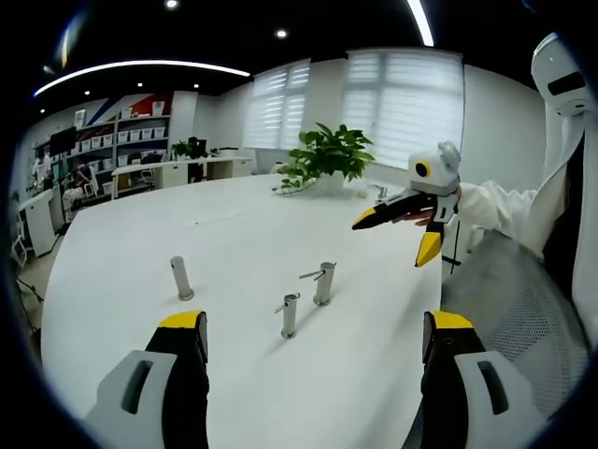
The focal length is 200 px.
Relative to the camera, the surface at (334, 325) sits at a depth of 0.240 m.
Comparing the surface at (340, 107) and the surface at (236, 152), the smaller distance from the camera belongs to the surface at (340, 107).
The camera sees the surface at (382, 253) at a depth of 0.454 m.
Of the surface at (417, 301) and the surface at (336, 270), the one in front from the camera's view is the surface at (417, 301).
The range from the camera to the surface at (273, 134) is 3.228 m.
